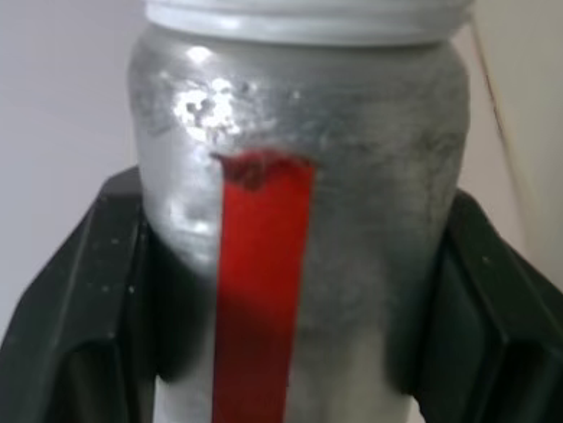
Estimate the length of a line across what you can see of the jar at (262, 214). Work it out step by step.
Actual size ≈ 3.6 cm
Endpoints: (146, 213), (446, 217)
Size in the image = √((446 - 146)² + (217 - 213)²) = 300 px
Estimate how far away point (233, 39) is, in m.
0.060
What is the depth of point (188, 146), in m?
0.063
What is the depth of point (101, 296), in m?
0.062
